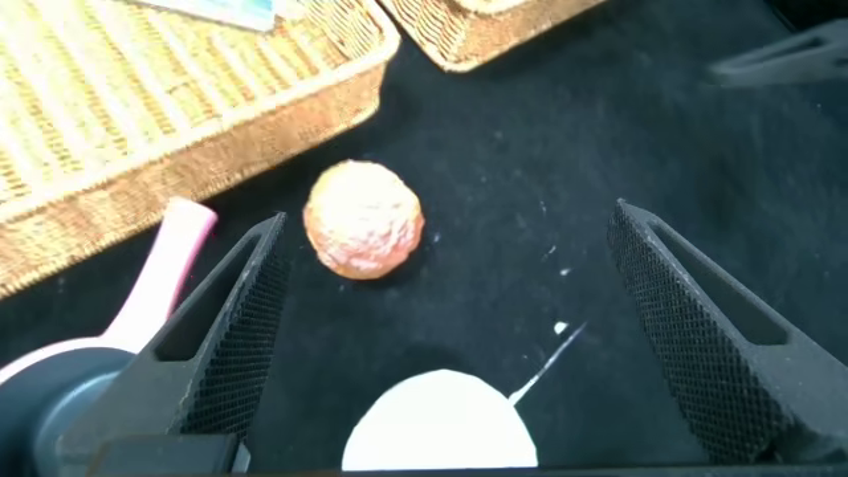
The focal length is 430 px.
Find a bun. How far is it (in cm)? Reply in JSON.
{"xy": [365, 219], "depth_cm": 24.7}
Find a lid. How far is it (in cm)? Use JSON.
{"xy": [437, 424], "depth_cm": 22.6}
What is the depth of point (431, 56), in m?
0.380
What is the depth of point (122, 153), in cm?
26.8
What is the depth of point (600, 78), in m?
0.438
